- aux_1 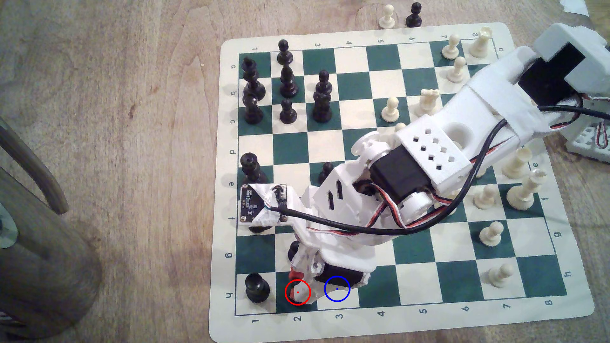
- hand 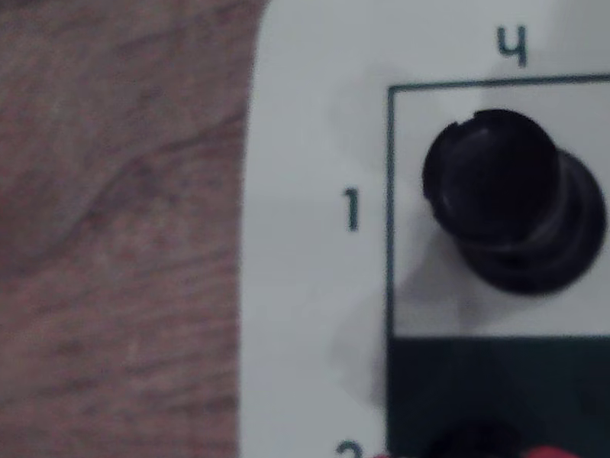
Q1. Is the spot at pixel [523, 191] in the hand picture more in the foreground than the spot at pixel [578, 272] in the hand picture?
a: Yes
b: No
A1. a

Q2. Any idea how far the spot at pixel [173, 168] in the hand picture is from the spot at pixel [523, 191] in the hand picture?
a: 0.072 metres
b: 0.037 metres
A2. a

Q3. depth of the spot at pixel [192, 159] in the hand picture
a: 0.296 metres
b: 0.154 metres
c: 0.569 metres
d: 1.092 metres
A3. b

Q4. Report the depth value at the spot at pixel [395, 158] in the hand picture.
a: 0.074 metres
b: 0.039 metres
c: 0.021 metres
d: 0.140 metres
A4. d

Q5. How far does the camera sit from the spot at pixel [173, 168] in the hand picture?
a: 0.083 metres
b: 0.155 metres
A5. b

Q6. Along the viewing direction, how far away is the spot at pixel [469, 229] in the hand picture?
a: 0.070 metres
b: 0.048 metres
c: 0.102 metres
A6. c

